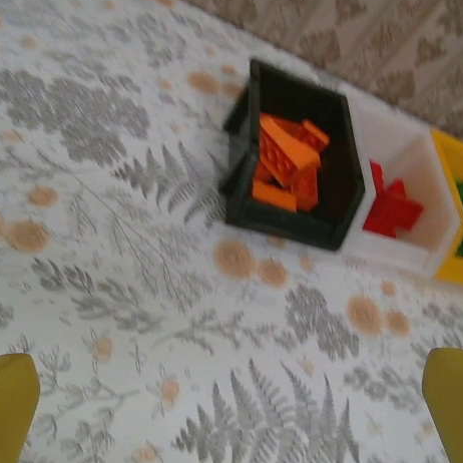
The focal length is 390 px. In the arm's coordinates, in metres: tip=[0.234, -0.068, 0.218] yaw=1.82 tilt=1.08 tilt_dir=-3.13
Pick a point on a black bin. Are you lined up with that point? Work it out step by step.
Black bin: pixel (274, 92)
Going straight down, the gripper lands at: (104, 439)
Gap right in the picture ≈ 0.121 m
Gap up in the picture ≈ 0.333 m
Picture right, in the arm's axes = (cos(yaw), sin(yaw)) = (cos(1.82), sin(1.82)) = (-0.247, 0.969)
Picture up, in the arm's axes = (-sin(yaw), cos(yaw)) = (-0.969, -0.247)
Move = gap right × picture right + gap up × picture up = 0.121 × (-0.247, 0.969) + 0.333 × (-0.969, -0.247) = (-0.353, 0.035) m
New position = tip + move = (0.234, -0.068) + (-0.353, 0.035) = (-0.119, -0.033) m
Distance to move = √((-0.353)² + 0.035²) = 0.355 m
Lined up (within 0.02 m)? 0.355 ≥ 0.02, so no
